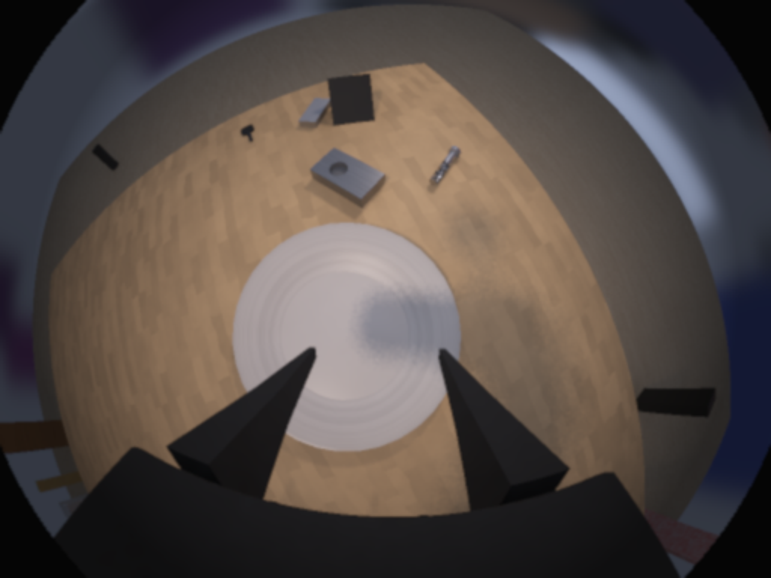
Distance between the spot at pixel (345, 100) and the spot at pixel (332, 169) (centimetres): 13.8
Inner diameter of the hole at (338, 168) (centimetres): 2.4
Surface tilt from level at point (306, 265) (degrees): 21
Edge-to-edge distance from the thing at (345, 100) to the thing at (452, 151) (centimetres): 13.0
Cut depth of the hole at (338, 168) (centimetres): 1.0
